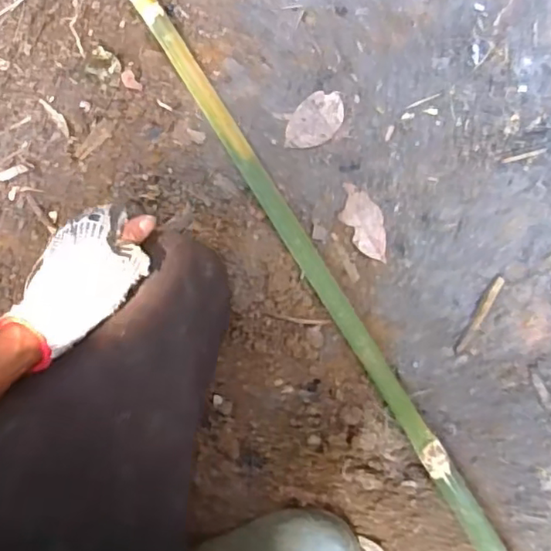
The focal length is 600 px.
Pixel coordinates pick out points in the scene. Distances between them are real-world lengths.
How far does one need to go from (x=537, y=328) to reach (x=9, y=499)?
584 millimetres

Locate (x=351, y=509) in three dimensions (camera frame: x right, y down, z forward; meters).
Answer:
(0.079, 0.254, 0.763)

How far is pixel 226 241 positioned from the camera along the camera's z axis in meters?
0.659

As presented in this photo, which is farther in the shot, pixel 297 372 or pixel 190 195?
pixel 297 372

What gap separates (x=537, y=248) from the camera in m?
0.738

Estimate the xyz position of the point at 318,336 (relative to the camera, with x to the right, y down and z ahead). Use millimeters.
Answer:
(44, 60, 705)

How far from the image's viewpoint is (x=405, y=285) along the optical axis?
704 millimetres

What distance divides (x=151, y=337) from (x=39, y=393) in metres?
0.098

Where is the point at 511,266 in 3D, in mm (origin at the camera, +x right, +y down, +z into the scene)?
(264, -20, 731)

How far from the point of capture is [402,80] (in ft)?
2.231

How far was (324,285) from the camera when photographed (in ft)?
2.158

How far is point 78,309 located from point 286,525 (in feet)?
1.270

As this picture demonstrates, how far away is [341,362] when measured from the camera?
714mm

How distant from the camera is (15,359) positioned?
16.60 inches

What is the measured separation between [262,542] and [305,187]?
38.0 cm

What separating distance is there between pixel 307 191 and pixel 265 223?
60 mm

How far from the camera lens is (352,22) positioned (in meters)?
0.659

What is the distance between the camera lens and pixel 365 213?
26.88 inches

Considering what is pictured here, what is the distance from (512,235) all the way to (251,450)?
0.391 metres
